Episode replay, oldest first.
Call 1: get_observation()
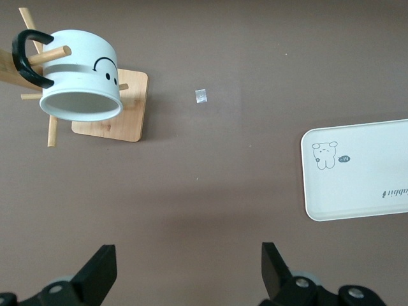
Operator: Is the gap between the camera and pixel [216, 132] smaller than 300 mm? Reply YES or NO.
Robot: NO.
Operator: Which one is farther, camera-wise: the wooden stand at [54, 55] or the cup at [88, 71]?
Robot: The cup.
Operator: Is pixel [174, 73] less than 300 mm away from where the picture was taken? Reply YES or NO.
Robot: NO.
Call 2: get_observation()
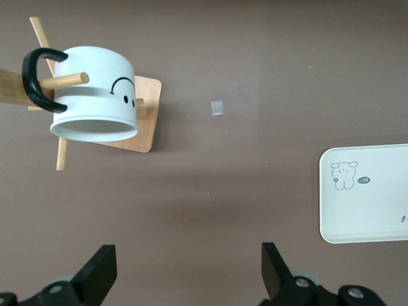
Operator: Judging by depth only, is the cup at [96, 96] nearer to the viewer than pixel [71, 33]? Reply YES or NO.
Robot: YES.
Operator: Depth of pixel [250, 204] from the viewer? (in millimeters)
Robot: 558 mm.
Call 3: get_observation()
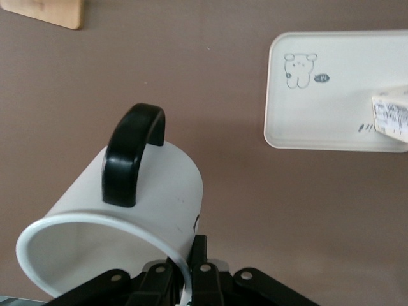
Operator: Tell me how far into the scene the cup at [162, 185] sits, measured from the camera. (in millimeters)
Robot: 140 mm.
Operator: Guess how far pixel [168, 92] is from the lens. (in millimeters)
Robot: 511 mm.
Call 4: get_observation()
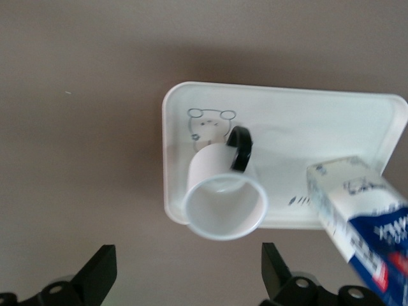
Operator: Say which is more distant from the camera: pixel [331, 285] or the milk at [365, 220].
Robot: Pixel [331, 285].
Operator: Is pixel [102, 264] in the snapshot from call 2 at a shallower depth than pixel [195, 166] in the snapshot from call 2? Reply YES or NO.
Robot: YES.
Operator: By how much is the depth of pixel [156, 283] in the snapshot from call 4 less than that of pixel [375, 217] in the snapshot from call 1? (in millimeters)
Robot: 115 mm.
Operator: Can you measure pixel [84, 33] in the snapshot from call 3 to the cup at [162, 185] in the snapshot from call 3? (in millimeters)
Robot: 488 mm.
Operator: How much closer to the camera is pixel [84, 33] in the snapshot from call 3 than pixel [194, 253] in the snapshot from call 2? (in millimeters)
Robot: 83 mm.
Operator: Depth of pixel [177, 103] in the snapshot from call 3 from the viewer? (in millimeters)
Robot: 517 mm.
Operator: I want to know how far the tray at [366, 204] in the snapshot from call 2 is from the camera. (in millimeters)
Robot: 553 mm.
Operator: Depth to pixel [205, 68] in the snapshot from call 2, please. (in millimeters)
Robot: 530 mm.
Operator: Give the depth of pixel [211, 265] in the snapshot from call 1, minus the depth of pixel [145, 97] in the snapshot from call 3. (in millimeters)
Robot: 78 mm.
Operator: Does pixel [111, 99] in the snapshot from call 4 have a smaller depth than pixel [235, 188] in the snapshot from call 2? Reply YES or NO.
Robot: YES.
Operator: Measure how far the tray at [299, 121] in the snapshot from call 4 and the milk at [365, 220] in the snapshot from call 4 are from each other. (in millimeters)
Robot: 134 mm.
